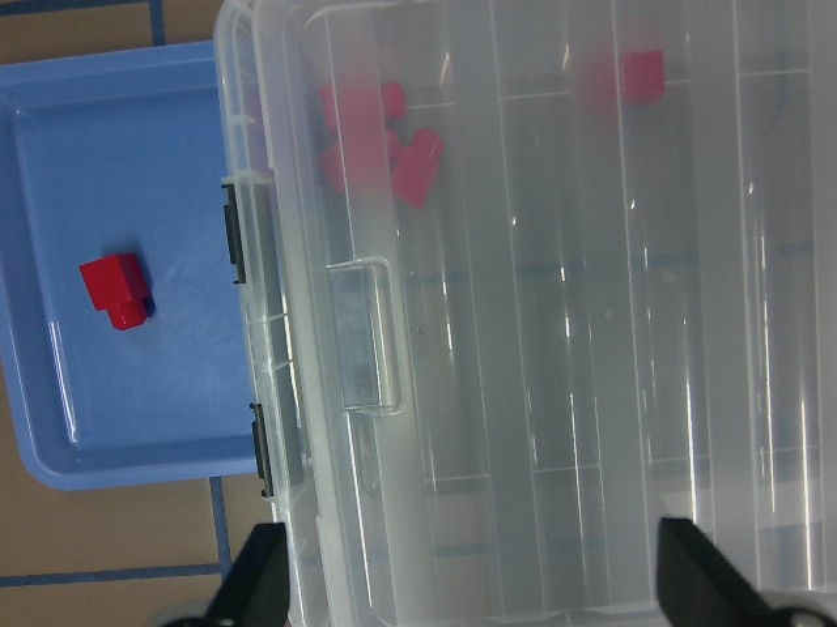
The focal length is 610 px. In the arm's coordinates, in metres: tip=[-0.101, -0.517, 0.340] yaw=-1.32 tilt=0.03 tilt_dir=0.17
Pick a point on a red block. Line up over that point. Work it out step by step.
Red block: at (118, 288)
Where the gripper would land: (439, 353)
Gap right in the image ≈ -0.243 m
Gap up in the image ≈ 0.061 m
Image right, in the arm's axes = (cos(yaw), sin(yaw)) = (cos(-1.32), sin(-1.32)) = (0.248, -0.969)
Image up, in the arm's axes = (-sin(yaw), cos(yaw)) = (0.969, 0.248)
Move = gap right × image right + gap up × image up = -0.243 × (0.248, -0.969) + 0.061 × (0.969, 0.248) = (-0.001, 0.251) m
New position = tip + move = (-0.101, -0.517) + (-0.001, 0.251) = (-0.102, -0.266) m
Length of the move = √((-0.001)² + 0.251²) = 0.251 m
Lined up to begin with (within 0.02 m)? 0.251 ≥ 0.02, so no
